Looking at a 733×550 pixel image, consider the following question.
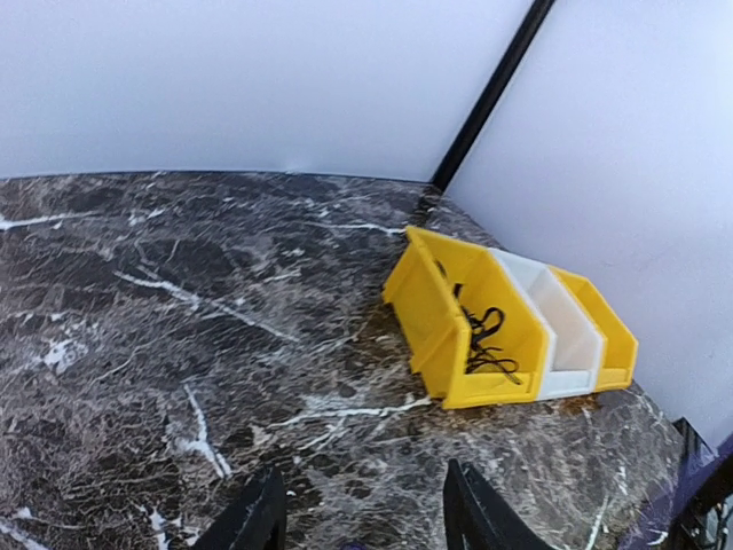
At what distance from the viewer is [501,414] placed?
355 mm

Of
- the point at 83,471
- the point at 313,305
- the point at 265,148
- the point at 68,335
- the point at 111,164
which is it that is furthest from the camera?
the point at 265,148

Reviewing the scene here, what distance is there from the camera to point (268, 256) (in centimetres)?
39.2

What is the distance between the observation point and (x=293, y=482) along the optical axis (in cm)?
22.6

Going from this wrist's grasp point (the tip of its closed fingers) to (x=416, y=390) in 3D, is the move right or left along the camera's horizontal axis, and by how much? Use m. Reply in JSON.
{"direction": "right", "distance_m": 0.050}

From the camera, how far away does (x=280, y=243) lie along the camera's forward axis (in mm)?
418

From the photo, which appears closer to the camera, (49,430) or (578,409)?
(49,430)

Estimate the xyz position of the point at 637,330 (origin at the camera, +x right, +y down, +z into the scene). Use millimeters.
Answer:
(522, 100, 598)

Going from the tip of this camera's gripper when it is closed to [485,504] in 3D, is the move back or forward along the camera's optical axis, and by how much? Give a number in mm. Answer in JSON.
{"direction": "back", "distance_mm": 23}

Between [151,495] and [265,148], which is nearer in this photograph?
[151,495]

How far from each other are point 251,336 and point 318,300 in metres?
0.087

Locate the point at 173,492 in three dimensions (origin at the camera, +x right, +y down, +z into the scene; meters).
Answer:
(-0.106, 0.125, 0.187)

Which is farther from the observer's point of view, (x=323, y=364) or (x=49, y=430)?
(x=323, y=364)

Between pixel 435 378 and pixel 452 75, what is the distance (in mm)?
581

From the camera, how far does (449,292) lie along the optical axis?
32.6cm

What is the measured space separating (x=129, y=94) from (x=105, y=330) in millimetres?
284

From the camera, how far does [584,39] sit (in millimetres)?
583

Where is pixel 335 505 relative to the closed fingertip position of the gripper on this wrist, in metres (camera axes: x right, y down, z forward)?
(-0.016, 0.094, 0.132)

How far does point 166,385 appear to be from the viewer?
239 mm

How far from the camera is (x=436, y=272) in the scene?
343 mm

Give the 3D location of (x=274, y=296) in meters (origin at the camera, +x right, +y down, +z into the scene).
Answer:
(-0.075, 0.018, 0.353)

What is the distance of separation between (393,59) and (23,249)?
0.562 metres

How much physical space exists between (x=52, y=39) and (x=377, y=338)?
45.6 cm

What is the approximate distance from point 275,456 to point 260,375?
66 mm

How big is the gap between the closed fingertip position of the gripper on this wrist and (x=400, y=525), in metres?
0.180

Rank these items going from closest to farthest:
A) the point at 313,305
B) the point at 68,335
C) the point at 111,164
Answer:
the point at 68,335 → the point at 313,305 → the point at 111,164

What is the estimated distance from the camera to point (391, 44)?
21.01 inches
